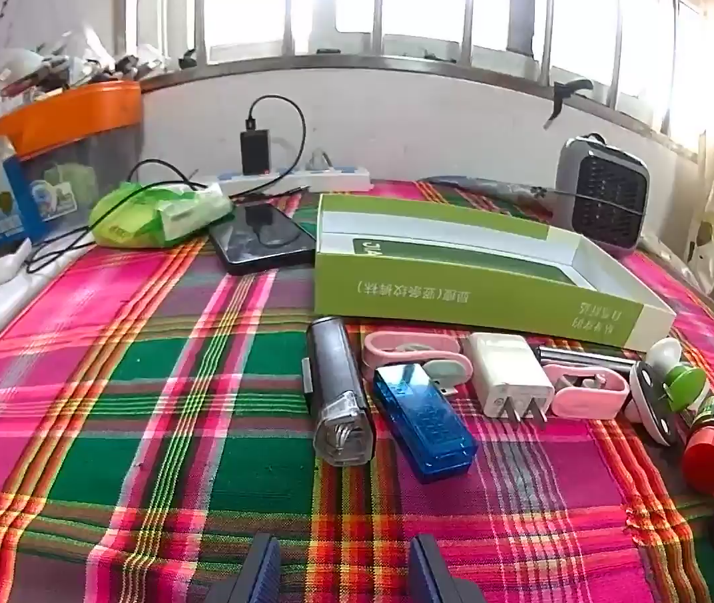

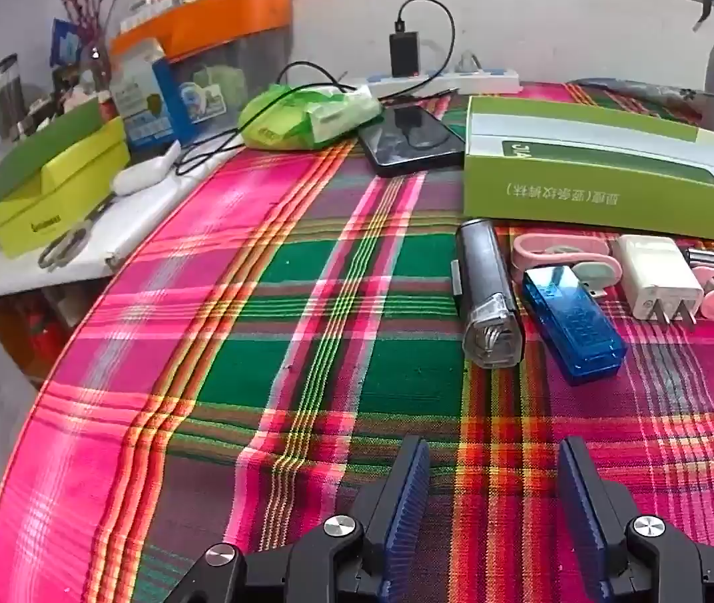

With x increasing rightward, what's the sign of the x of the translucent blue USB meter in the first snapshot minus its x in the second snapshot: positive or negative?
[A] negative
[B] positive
A
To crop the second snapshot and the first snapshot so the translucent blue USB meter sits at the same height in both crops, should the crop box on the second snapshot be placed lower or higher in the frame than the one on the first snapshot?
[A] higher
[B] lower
A
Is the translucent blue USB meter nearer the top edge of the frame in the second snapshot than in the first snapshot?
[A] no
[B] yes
B
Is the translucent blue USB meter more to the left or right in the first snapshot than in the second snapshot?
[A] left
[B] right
A
